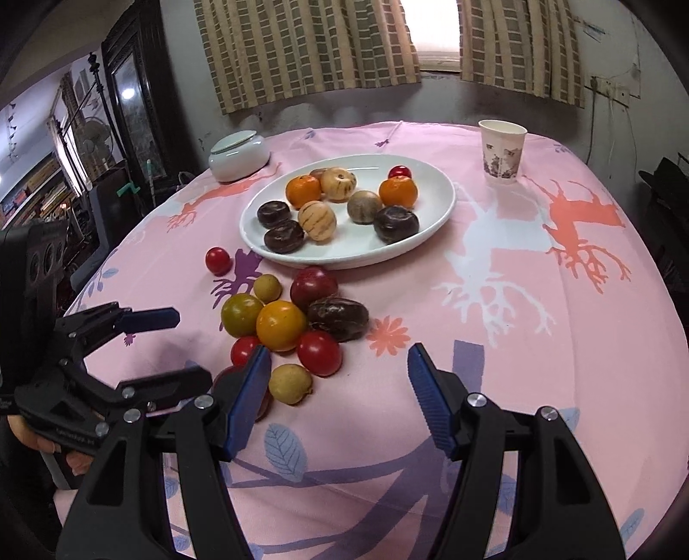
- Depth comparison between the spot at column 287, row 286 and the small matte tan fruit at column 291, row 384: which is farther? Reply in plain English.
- Measured from the camera, the farther of the spot at column 287, row 286 and the small matte tan fruit at column 291, row 384 is the spot at column 287, row 286.
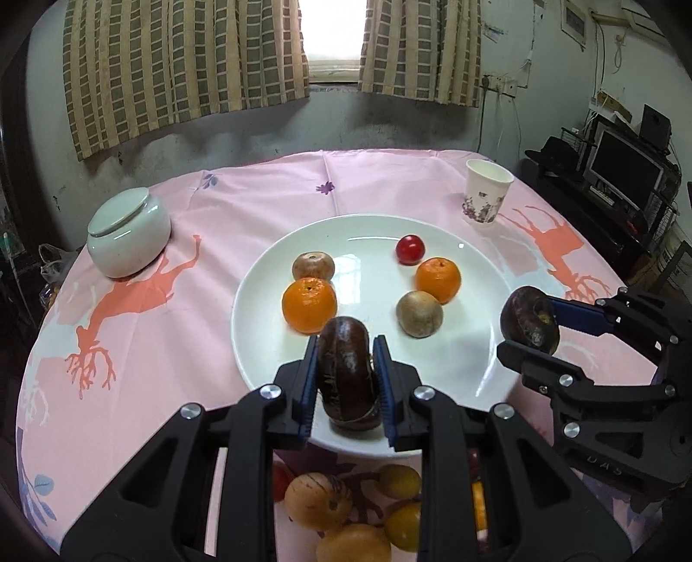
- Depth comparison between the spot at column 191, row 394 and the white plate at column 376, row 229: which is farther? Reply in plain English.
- Measured from the camera, the farther of the spot at column 191, row 394 and the white plate at column 376, row 229 is the white plate at column 376, row 229.
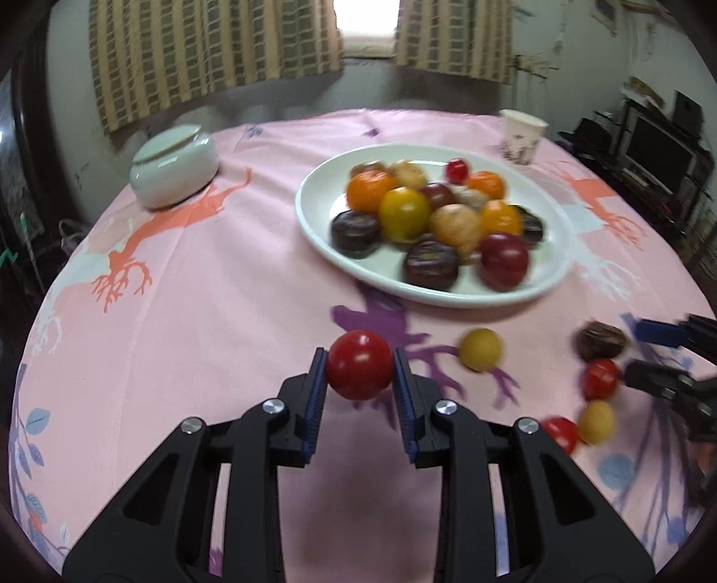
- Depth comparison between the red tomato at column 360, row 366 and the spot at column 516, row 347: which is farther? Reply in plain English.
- Measured from the camera, the farther of the red tomato at column 360, row 366 and the spot at column 516, row 347 is the spot at column 516, row 347.
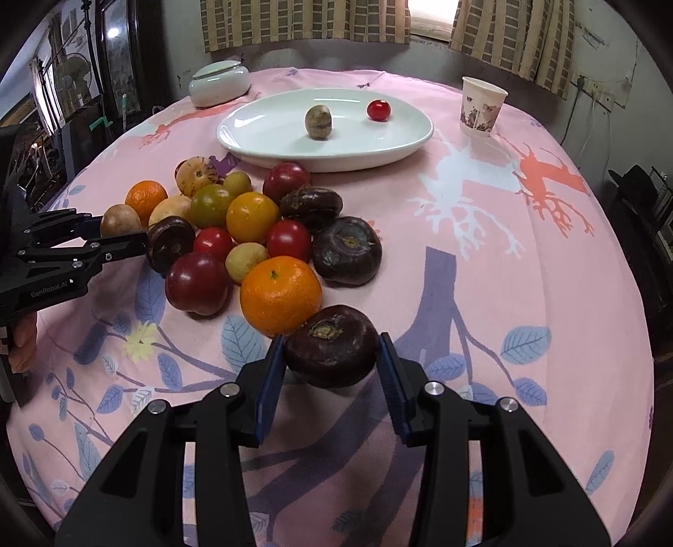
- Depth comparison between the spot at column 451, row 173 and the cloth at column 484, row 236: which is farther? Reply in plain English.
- Measured from the camera, the farther of the spot at column 451, row 173 and the cloth at column 484, row 236 is the spot at column 451, row 173.
